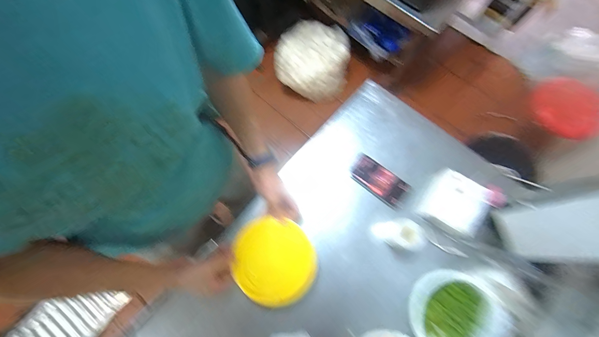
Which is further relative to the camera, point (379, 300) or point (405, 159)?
point (405, 159)

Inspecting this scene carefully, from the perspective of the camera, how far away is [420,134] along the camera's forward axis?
0.699m

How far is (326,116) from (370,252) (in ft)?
3.607

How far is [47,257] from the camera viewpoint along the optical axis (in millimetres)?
379

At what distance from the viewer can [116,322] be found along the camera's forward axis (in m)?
1.317

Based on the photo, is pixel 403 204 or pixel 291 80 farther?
pixel 291 80

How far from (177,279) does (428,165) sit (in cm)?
61.2

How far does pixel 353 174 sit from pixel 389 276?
24.1cm

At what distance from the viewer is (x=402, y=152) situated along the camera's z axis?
26.66 inches

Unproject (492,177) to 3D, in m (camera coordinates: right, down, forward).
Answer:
(0.472, 0.023, 0.650)

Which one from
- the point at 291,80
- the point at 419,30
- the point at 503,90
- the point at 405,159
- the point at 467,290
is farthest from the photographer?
the point at 503,90

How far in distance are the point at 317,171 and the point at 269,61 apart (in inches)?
44.29

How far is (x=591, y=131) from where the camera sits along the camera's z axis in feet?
3.659

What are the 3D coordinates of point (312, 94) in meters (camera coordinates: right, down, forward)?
(0.080, -0.439, 1.572)

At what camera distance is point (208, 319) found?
57.1 cm

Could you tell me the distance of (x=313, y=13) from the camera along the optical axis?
162.8 centimetres

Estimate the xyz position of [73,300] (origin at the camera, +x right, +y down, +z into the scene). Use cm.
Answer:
(-116.2, 67.9, 136.7)

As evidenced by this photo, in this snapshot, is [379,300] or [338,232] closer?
[379,300]

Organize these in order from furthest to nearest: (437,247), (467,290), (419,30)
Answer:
(419,30) > (437,247) > (467,290)

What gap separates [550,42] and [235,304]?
2372 mm

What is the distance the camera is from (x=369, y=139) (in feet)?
2.261

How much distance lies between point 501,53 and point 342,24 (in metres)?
1.139

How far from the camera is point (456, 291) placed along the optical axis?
556 mm
